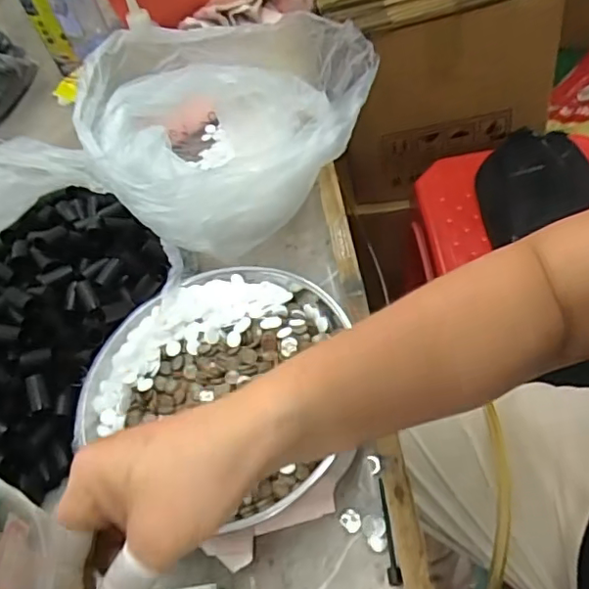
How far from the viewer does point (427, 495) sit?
1.705ft

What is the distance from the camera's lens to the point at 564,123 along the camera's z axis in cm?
138.1

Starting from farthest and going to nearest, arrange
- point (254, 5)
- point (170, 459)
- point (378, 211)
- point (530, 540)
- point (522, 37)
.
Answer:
point (378, 211)
point (522, 37)
point (254, 5)
point (530, 540)
point (170, 459)

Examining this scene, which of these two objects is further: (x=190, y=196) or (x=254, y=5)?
(x=254, y=5)

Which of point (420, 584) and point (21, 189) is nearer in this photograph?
point (420, 584)

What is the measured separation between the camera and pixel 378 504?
0.421 m

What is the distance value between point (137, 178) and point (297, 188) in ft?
0.494

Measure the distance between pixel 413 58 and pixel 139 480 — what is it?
0.716 metres

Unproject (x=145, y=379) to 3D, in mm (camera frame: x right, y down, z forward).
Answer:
(-127, 72, 489)

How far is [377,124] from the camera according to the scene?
88.8cm

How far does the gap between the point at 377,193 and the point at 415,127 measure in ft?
0.422

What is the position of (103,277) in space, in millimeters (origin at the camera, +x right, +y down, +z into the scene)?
(-173, -16, 520)

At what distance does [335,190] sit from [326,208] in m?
0.025

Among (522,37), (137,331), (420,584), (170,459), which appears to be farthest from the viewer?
(522,37)

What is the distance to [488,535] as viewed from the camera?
495 mm

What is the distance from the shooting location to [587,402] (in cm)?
49.5

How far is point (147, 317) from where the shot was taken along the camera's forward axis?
519 millimetres

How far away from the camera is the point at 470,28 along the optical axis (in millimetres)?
770

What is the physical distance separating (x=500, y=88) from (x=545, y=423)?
58.5 centimetres

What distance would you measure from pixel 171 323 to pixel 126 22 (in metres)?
0.493

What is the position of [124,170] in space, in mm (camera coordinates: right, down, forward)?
(-149, -108, 501)

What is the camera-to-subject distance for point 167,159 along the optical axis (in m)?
0.529

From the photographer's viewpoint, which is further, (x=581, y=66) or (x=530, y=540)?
(x=581, y=66)
